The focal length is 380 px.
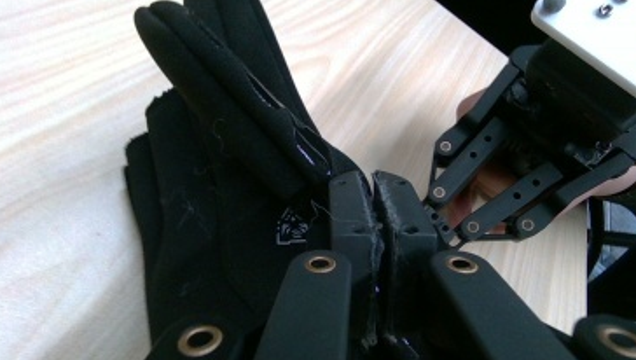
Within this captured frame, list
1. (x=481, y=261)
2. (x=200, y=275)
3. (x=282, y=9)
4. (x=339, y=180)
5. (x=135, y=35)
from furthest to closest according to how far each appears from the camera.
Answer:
(x=282, y=9) > (x=135, y=35) > (x=200, y=275) > (x=339, y=180) > (x=481, y=261)

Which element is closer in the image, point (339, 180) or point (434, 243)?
point (434, 243)

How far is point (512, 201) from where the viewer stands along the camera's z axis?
0.16m

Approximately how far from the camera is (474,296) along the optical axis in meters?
0.06

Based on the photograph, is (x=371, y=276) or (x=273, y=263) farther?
(x=273, y=263)

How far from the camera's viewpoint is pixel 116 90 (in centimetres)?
18.9

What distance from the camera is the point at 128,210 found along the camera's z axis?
159 mm

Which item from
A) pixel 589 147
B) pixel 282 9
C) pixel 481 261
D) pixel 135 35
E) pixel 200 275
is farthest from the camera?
pixel 282 9

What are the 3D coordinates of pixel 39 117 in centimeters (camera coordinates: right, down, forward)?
(-11.9, -2.7, 16.6)

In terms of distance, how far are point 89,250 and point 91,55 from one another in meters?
0.10

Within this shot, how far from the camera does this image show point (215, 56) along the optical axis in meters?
0.12

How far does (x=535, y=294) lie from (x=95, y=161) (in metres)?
0.25

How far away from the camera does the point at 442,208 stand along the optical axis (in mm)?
179

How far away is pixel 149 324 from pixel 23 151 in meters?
0.09

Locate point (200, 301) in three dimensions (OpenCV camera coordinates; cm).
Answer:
(-3.9, 4.1, 12.8)

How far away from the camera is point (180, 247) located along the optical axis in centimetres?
14.3

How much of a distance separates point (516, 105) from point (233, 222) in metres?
0.14

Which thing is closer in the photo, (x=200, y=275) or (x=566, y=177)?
(x=200, y=275)

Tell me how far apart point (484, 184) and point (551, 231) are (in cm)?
12.5

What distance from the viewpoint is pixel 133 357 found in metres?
0.13

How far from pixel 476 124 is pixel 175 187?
0.14 meters

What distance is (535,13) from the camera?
0.435 ft

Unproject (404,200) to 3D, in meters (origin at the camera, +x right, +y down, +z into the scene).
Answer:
(0.022, 0.005, 0.095)
